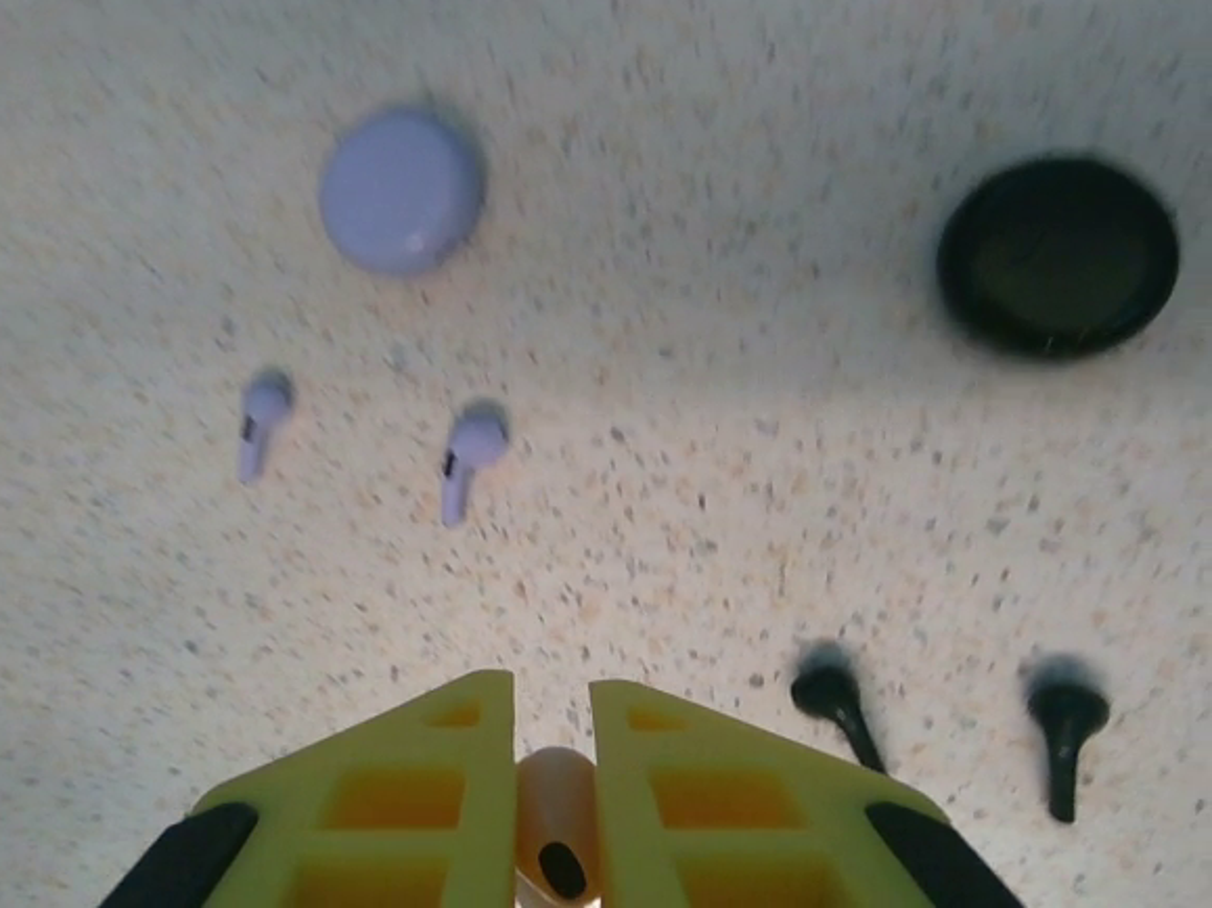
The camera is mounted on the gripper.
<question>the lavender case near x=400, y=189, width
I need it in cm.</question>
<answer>4.8 centimetres</answer>
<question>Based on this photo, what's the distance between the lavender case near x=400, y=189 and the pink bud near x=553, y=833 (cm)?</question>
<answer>Looks like 18.6 centimetres.</answer>
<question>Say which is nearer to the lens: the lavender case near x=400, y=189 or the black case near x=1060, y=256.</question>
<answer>Should be the black case.</answer>
